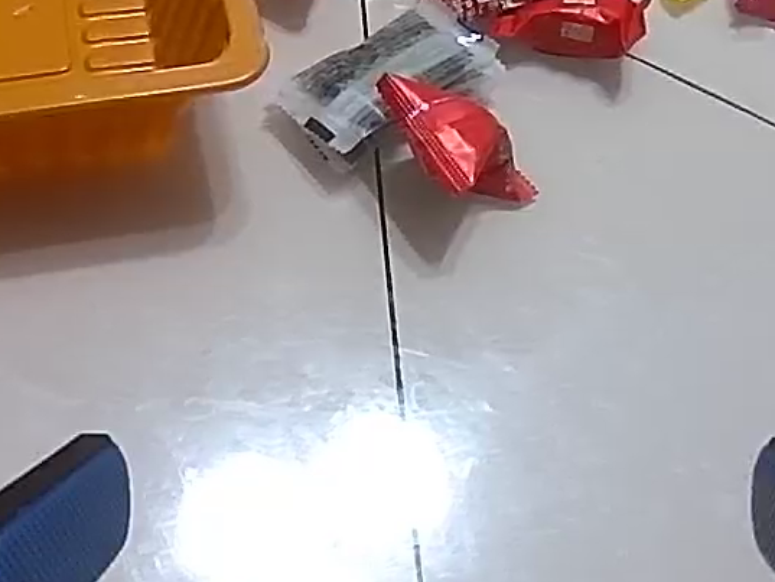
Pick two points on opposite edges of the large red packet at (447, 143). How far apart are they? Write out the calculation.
True size ~ 3.5 cm
Opposite edges: (415, 163), (495, 116)
Apparent size = sqrt((495 - 415)**2 + (163 - 116)**2) = 93 px
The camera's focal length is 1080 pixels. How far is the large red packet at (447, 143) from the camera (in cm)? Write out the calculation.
Depth = focal length * true size / apparent size = 1080 * 3.5 / 93 = 40.6 cm
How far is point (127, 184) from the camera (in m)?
0.392
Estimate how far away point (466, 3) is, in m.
0.461
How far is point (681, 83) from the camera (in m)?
0.488
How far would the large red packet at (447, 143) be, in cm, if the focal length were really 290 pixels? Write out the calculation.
Depth = focal length * true size / apparent size = 290 * 3.5 / 93 = 10.9 cm
